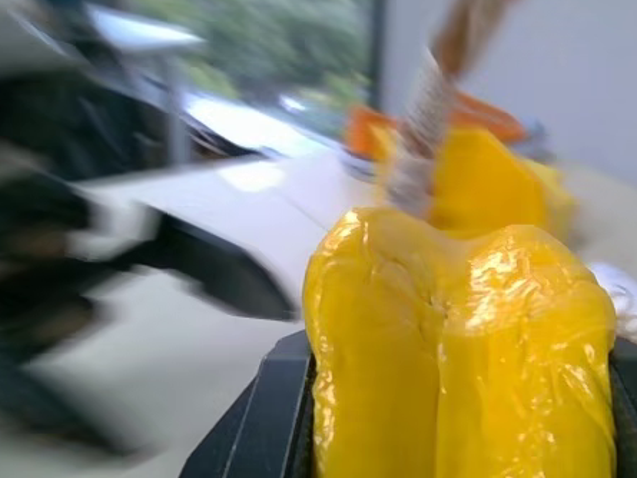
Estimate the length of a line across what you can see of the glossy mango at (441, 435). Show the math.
True span ~ 3.4 cm
Opposite edges: (315, 435), (613, 435)
Span in the image = 613 - 315 = 298 px
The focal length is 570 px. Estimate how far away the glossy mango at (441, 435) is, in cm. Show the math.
Depth = focal length * true span / span in the image = 570 * 3.4 / 298 = 6.5 cm
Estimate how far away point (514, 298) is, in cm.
8.0
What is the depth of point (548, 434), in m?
0.062
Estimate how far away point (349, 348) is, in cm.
6.6
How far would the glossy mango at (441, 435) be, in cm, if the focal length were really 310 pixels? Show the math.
Depth = focal length * true span / span in the image = 310 * 3.4 / 298 = 3.5 cm
